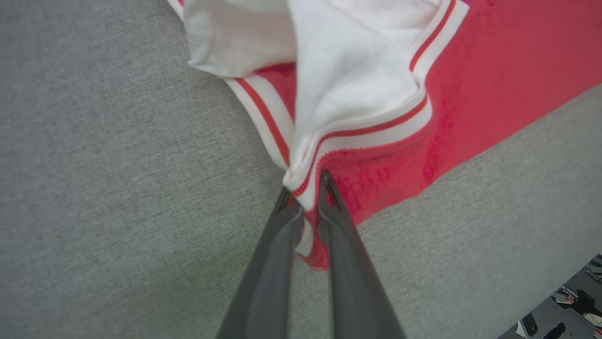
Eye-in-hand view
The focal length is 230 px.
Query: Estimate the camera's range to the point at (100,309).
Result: approximately 4.1 in
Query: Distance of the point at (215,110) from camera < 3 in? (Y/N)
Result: N
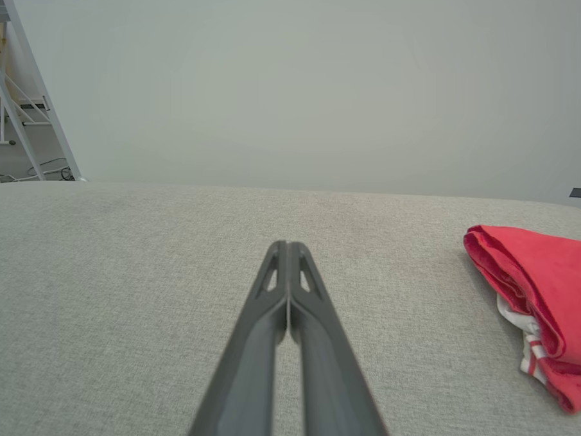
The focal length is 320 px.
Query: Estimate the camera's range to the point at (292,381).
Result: approximately 8.4 in
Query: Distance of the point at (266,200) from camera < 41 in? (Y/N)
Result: Y
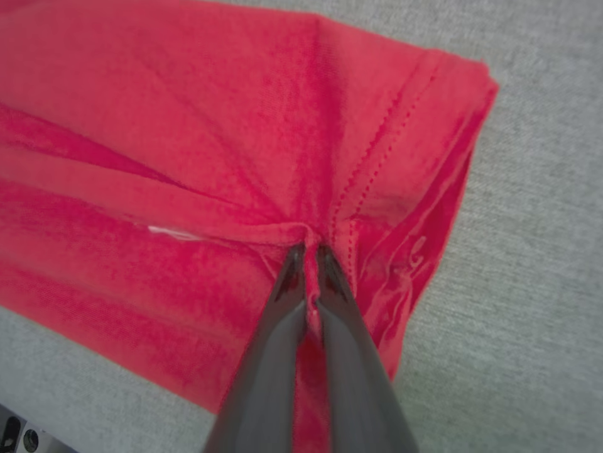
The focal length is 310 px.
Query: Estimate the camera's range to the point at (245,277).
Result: approximately 4.3 in
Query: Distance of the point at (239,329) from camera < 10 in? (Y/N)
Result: Y
